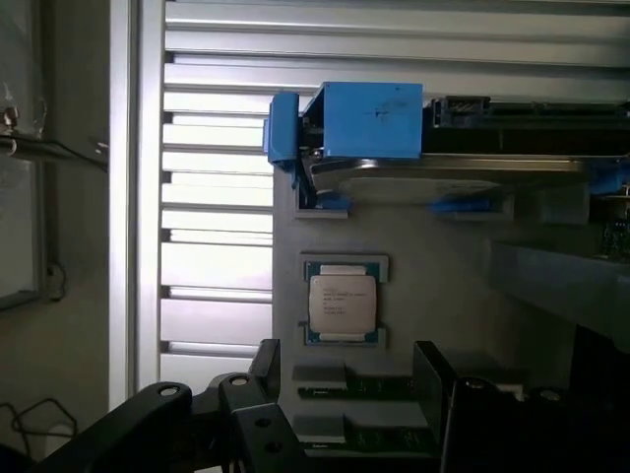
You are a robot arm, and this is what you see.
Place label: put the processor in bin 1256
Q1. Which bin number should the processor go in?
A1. Bin 1256

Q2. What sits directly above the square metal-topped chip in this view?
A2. A blue bracket holding a metal item

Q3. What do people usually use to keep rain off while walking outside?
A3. An umbrella or a raincoat

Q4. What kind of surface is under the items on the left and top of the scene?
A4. It looks like a silvery metal surface made of parallel ridged bars.

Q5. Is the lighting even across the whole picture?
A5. No, the slats on the left are bright while the lower right is quite dark.

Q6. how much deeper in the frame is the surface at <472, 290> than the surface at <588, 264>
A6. 4.0 inches.

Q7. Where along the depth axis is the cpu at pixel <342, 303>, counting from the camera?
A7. 9.7 inches.

